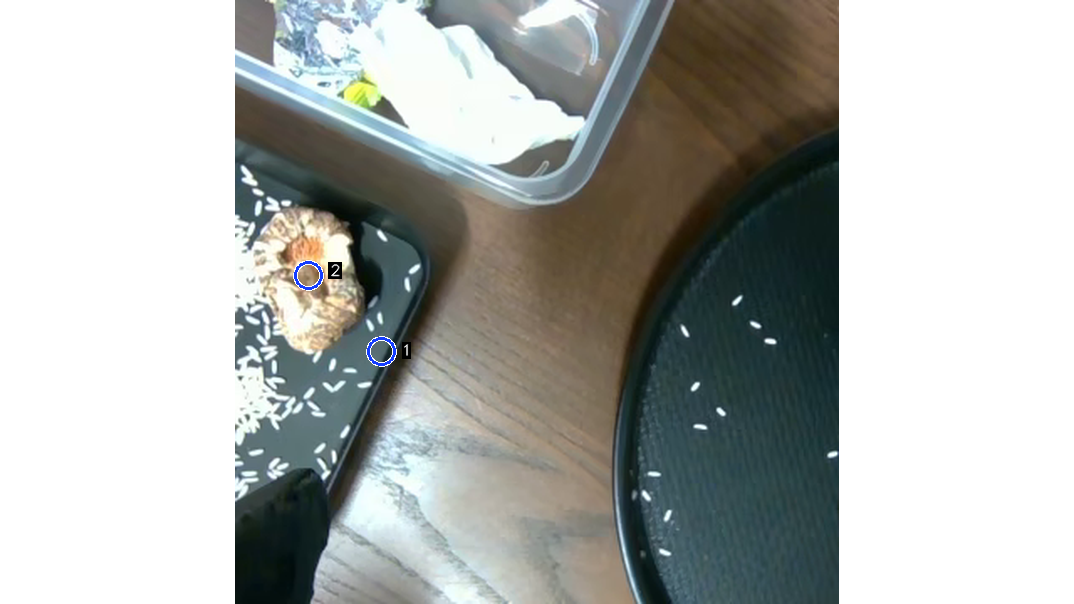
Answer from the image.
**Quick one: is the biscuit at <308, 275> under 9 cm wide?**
yep

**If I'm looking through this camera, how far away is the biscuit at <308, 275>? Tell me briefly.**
The z-distance from the camera to the biscuit at <308, 275> is 24.0 cm.

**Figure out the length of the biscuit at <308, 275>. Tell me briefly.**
Judging from the image, the biscuit at <308, 275> is about 6.5 cm long.

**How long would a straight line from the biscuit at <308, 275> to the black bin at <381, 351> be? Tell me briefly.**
The Euclidean distance from the biscuit at <308, 275> to the black bin at <381, 351> measures 4.8 cm.

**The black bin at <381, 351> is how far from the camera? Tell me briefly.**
From the viewpoint of this photo, the black bin at <381, 351> is 26.2 cm away.

